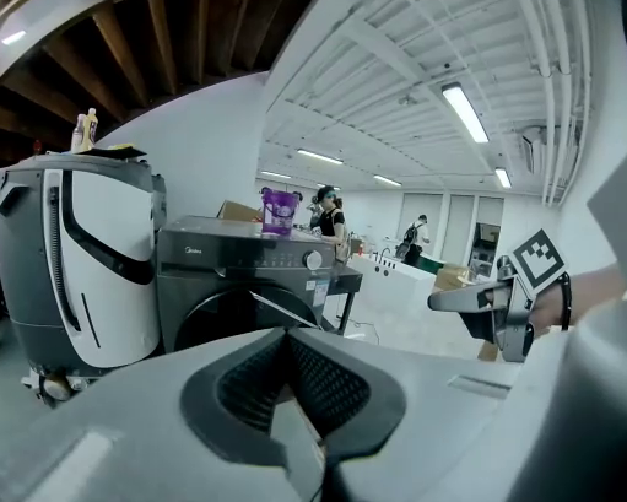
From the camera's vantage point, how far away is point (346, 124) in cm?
287.3

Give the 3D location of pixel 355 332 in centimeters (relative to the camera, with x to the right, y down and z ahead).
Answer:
(50.3, 94.7, 210.7)

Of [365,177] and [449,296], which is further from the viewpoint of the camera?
[365,177]

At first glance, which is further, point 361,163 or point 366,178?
point 366,178

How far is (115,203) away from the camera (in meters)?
0.398

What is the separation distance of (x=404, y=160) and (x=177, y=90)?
14.892 feet

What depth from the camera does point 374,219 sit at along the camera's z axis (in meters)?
6.245

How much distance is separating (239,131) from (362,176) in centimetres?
463.3

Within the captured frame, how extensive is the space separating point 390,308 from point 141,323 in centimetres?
311.7

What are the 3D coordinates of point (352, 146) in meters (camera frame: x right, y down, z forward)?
(0.925, -2.289, 3.777)

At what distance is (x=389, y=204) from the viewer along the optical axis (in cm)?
612.3

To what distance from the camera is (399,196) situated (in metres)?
6.015

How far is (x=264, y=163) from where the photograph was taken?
16.133 feet

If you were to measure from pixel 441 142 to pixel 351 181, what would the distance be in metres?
3.055

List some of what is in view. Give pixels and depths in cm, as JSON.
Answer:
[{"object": "washing machine", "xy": [249, 285], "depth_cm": 54.1}]

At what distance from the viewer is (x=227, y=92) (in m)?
1.393

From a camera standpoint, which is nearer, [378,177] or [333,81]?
[333,81]

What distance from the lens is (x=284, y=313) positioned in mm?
572
